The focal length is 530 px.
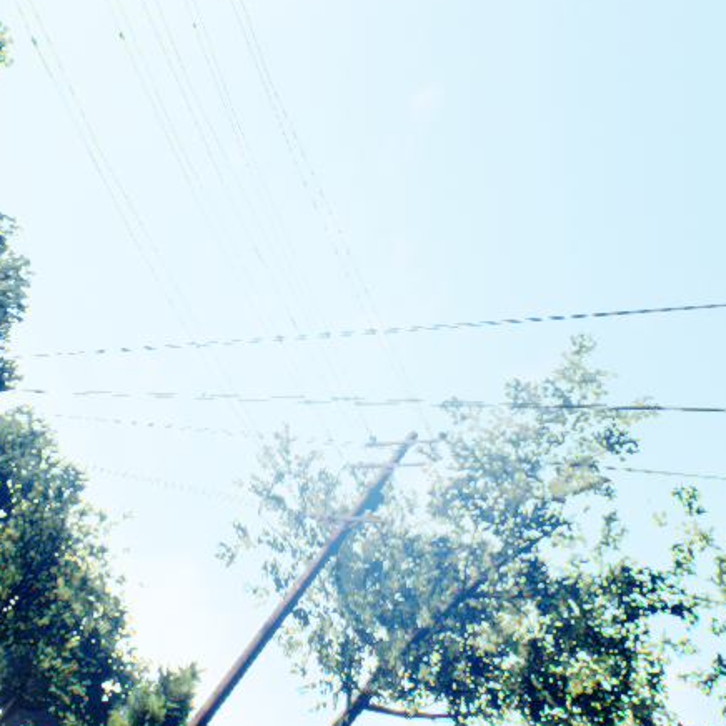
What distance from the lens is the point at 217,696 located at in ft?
26.4

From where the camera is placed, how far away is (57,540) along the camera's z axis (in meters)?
55.3

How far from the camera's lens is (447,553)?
15.3m

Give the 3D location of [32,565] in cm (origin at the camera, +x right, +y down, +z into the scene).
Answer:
(-3638, 2192, 5602)

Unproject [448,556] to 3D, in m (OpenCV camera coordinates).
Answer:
(2.02, 4.82, 14.33)

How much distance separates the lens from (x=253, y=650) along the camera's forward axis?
865 cm

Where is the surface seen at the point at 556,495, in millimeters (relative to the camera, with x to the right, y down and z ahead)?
(4963, 3390, 15195)

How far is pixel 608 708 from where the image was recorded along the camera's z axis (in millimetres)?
14195

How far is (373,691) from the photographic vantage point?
1595 centimetres

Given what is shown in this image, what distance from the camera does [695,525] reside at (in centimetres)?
1846

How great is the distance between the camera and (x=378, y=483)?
459 inches

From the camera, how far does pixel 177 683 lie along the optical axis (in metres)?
68.1
